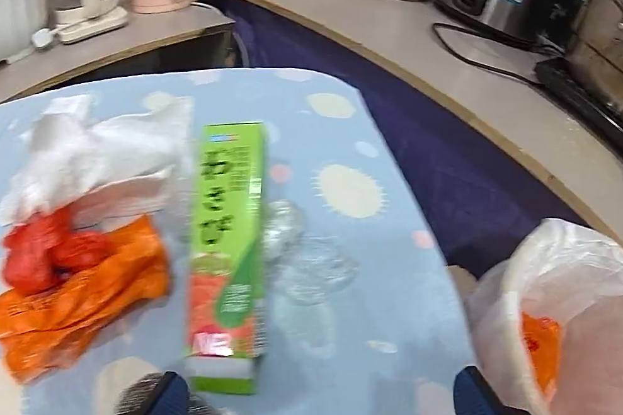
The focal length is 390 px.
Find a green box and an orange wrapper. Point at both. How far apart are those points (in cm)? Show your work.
Green box: at (228, 252), depth ≈ 22.0 cm
Orange wrapper: at (77, 297), depth ≈ 21.1 cm
Offset in the image plane ≈ 10.4 cm
Depth offset = 22.0 - 21.1 = 0.9 cm
Straight-line distance = √(offset in the image plane² + depth offset²) = √(10.4² + 0.9²) = 10.4 cm
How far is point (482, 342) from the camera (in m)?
0.282
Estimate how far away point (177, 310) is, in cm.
24.9
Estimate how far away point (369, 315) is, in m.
0.275
